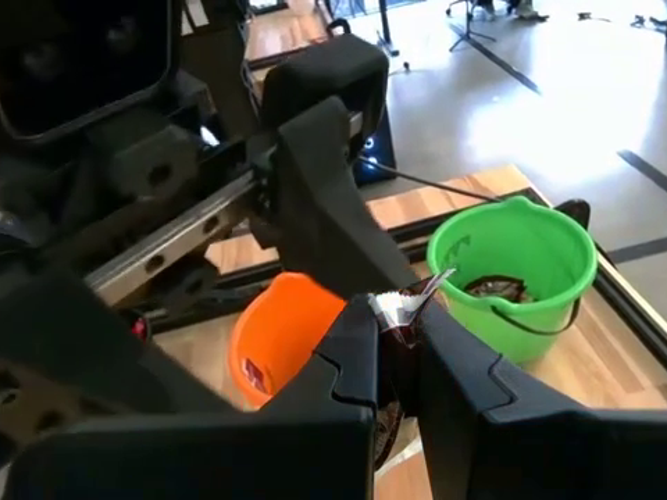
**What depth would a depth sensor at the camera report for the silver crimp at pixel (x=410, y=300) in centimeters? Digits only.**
9.9

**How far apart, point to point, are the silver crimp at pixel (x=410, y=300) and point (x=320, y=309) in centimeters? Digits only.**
42.2

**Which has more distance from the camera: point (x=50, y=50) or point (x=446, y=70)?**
point (x=446, y=70)

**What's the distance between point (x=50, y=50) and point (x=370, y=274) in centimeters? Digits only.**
9.2

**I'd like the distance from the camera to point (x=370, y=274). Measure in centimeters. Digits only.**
12.7

